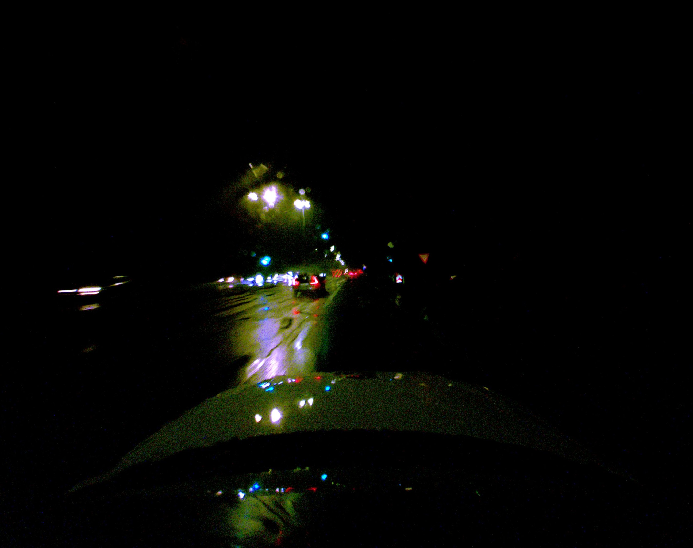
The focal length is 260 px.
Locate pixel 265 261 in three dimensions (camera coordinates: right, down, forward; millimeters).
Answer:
(-8714, -1150, 26336)

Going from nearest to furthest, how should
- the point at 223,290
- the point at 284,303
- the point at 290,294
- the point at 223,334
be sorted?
the point at 223,334 → the point at 284,303 → the point at 290,294 → the point at 223,290

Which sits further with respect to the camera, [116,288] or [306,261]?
[306,261]

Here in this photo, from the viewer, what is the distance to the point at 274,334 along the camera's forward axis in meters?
6.17

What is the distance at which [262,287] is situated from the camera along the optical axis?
75.3 ft

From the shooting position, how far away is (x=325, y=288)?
1841cm

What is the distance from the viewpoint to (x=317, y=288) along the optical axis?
52.5ft

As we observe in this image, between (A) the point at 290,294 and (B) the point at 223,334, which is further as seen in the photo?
(A) the point at 290,294

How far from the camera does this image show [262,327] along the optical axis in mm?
6993

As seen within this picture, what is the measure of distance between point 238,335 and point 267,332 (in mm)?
657

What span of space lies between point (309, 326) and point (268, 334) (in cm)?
116

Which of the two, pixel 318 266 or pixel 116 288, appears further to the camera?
pixel 116 288

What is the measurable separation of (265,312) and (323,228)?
17729mm

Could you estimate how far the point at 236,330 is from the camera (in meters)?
6.60

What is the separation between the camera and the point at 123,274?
123 feet

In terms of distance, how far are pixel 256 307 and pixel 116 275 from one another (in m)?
32.6

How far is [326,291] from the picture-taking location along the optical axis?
58.1 ft

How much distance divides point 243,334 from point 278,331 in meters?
0.83

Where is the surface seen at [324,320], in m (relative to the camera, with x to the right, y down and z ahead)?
(-0.79, 1.42, 7.75)

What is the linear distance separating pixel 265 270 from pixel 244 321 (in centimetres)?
1947

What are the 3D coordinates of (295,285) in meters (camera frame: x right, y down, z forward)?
(-3.40, 0.80, 15.75)

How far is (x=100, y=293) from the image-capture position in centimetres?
1507

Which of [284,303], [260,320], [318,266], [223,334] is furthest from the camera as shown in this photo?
[284,303]
